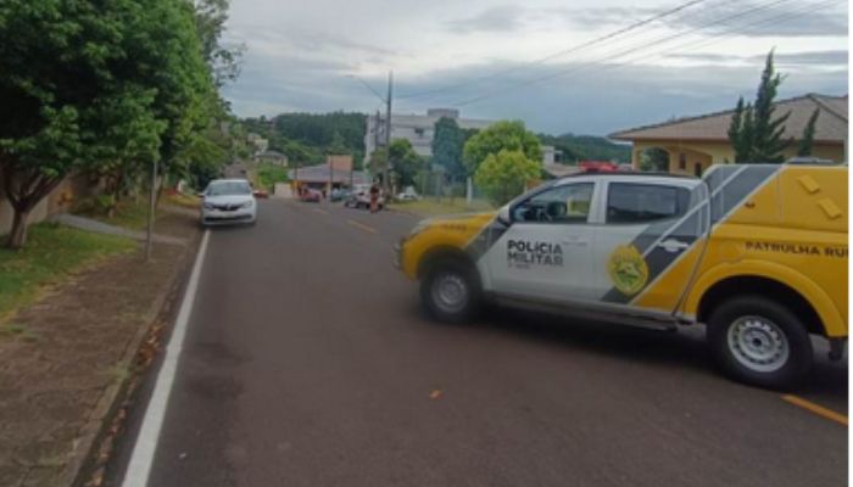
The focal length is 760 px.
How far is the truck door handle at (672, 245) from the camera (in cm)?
720.7
